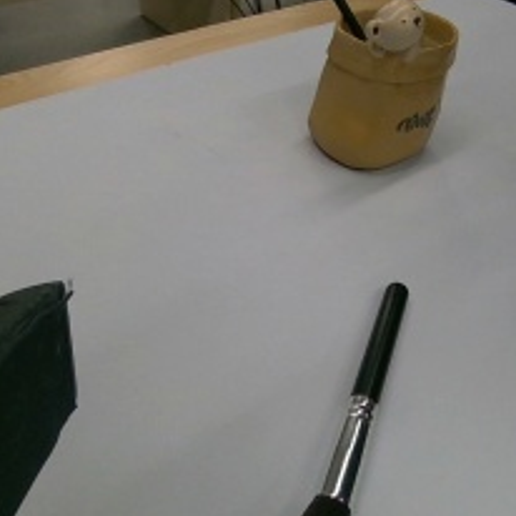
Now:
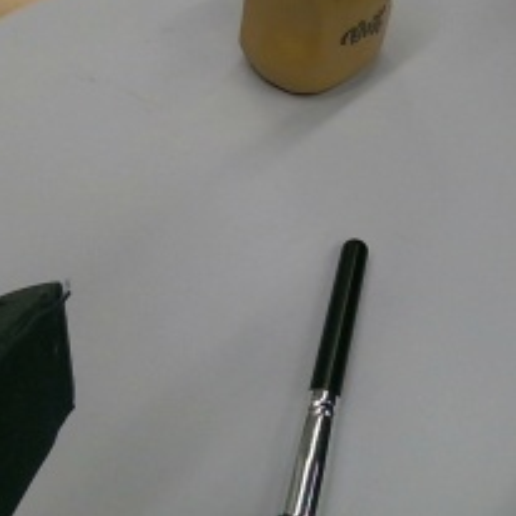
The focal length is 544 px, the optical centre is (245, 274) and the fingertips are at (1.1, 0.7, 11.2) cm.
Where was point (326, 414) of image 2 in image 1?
[365, 416]
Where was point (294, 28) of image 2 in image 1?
[359, 110]
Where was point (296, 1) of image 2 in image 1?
[364, 88]
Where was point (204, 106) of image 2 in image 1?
[270, 167]
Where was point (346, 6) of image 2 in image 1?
[405, 99]
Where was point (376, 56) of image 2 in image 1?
[424, 148]
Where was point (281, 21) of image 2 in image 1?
[349, 103]
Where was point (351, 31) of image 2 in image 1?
[406, 121]
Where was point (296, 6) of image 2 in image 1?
[364, 92]
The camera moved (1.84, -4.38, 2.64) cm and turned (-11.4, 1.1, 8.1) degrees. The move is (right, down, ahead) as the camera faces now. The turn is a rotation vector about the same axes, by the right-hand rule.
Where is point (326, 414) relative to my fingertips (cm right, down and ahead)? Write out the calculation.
In image 1: (365, 416)
Lens distortion: small
Without the rotation = (365, 416) rotated by (11.4, -1.1, -8.1) degrees = (362, 288)
Shift in y = 288 − 414 = -126 px
Pixels from centre = 288 − 274 = 14 px
Depth = (focal length × move down − pixels from centre × move ahead) / shift = (544 × (-4.38) − 14 × 2.64) / (-126) = (-2382.72 − 36.96) / (-126) = -2419.68 / (-126) = 19.2 cm
Right of the camera = (x − centre x) × depth / focal length = (326 − 245) × 19.2 / 544 = 2.9 cm
Down from the camera = (y − centre y) × depth / focal length = (414 − 274) × 19.2 / 544 = 4.9 cm
From the fingertips = (right, down, depth) − fingertips = (2.9, 4.9, 19.2) − (1.1, 0.7, 11.2) = (1.8, 4.2, 8.0) cm
Would the fingertips close on that exact spot? no
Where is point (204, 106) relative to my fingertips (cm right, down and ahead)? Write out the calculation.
In image 1: (270, 167)
Lens distortion: small
Without the rotation = (270, 167) rotated by (11.4, -1.1, -8.1) degrees = (237, 47)
Shift in y = 47 − 106 = -59 px
Pixels from centre = 47 − 274 = -227 px
Depth = (focal length × move down − pixels from centre × move ahead) / shift = (544 × (-4.38) − (-227) × 2.64) / (-59) = (-2382.72 − (-599.28)) / (-59) = -1783.44 / (-59) = 30.2 cm
Right of the camera = (x − centre x) × depth / focal length = (204 − 245) × 30.2 / 544 = -2.3 cm
Down from the camera = (y − centre y) × depth / focal length = (106 − 274) × 30.2 / 544 = -9.3 cm
From the fingertips = (right, down, depth) − fingertips = (-2.3, -9.3, 30.2) − (1.1, 0.7, 11.2) = (-3.4, -10.0, 19.0) cm
Would the fingertips close on that exact spot? no
